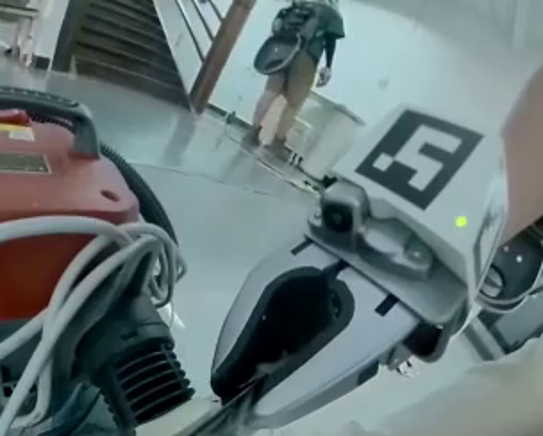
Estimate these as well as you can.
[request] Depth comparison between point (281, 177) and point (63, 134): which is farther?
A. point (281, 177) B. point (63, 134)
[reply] A. point (281, 177)
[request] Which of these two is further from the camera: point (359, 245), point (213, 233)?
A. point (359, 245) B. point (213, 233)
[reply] B. point (213, 233)
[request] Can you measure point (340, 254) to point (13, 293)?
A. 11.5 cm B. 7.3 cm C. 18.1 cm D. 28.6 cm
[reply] C. 18.1 cm
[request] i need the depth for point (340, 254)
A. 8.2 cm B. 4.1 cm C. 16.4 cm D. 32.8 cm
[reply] C. 16.4 cm
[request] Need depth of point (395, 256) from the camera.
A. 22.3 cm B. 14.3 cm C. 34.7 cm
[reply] B. 14.3 cm
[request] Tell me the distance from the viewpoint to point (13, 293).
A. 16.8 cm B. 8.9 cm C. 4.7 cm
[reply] B. 8.9 cm
